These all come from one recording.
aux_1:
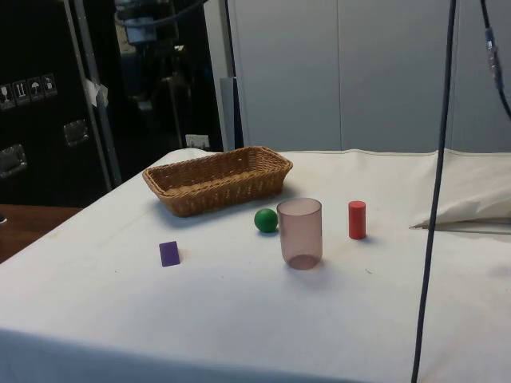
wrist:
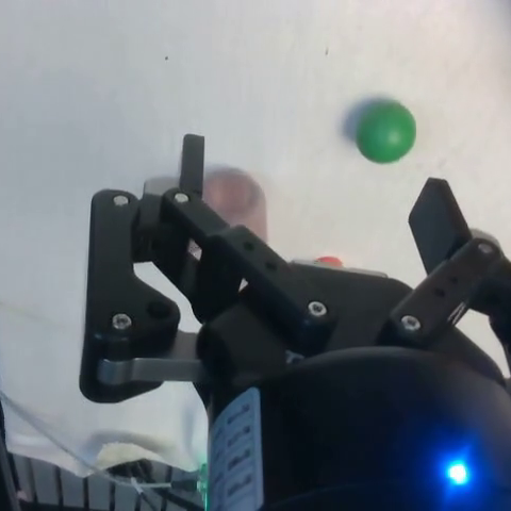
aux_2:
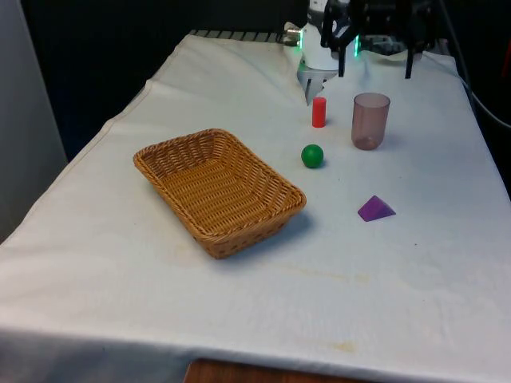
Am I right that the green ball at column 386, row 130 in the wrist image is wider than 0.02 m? Yes.
